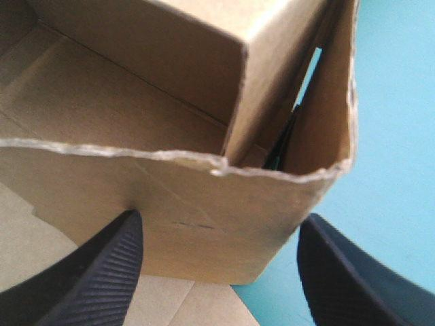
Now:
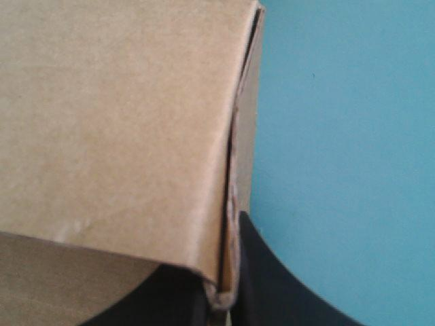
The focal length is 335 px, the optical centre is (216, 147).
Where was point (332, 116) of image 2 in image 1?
out of view
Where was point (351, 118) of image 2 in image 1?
out of view
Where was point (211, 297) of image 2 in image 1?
on the gripper
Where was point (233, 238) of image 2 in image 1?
moved
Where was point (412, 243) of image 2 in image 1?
out of view
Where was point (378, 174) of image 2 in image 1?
out of view
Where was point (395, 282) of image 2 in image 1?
out of view
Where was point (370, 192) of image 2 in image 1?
out of view
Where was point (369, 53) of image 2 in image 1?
out of view
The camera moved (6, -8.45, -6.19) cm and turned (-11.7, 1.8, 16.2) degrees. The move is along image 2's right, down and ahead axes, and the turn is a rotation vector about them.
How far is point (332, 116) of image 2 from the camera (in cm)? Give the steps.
Same point in image 1: out of view, so can't triangulate
Depth ≈ 34.1 cm
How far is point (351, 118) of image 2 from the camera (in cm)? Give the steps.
Same point in image 1: out of view, so can't triangulate
Depth ≈ 33.9 cm
